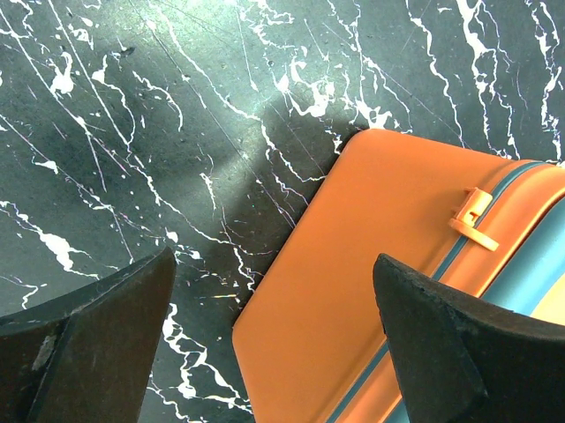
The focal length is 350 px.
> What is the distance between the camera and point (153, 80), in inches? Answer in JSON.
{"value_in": 8}
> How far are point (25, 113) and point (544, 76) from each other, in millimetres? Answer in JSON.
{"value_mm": 386}
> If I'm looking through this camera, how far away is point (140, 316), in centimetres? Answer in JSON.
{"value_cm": 11}
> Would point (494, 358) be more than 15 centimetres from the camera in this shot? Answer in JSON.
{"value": false}
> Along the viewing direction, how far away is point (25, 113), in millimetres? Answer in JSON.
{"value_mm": 181}
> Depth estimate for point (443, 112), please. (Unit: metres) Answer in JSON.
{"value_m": 0.27}
